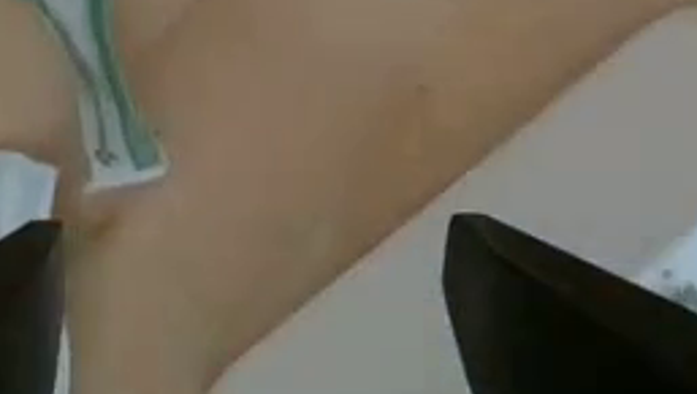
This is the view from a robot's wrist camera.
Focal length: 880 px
I need to know: is pixel 381,283 over 9 cm from the camera?
Yes.
Pixel 644,175 — depth in cm? Roughly is fine.
18 cm.
Looking at this photo, what's the depth of pixel 188,28 in cm? Roughly is fine.
20 cm.
distance from camera to pixel 134,31 in cm? Roughly is fine.
20 cm.
